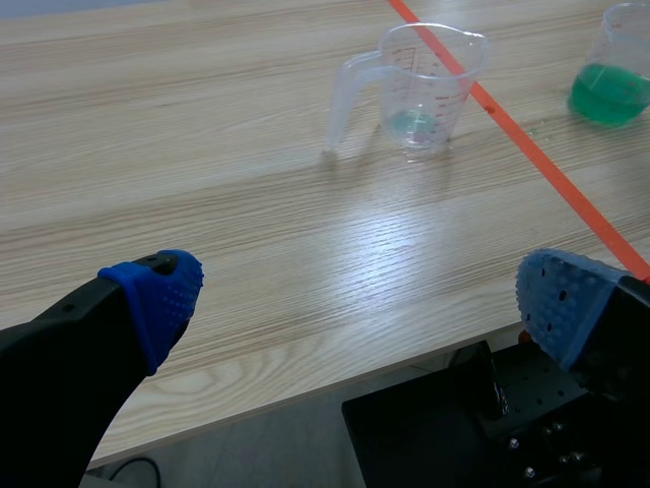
how far away is the surface at 606,139 from the camera in this shot
Answer in centimetres. No need to be exact. 41 cm
Based on this photo, what's the distance between the surface at 106,111 and the surface at 529,314 (centimetres)? No need to be exact. 46 cm
How far does the surface at 106,111 lie from the point of view of this shot (centimetres)? No need to be exact. 42 cm
Report the depth value at the surface at 529,314. Answer in centimetres. No need to be exact. 11 cm
Which one is closer to the lens, the surface at 427,237 or the surface at 491,20, in this image? The surface at 427,237
Find the distance between the surface at 50,334 and the camera. Answer in centimetres. No need to be exact. 7 cm
From where this photo was taken, how far away is the surface at 30,120 (centimetres)? No need to be exact. 41 cm
Tell me how far it is between the surface at 427,237 and the surface at 30,120. Answer in centimetres. No need to be exact. 42 cm
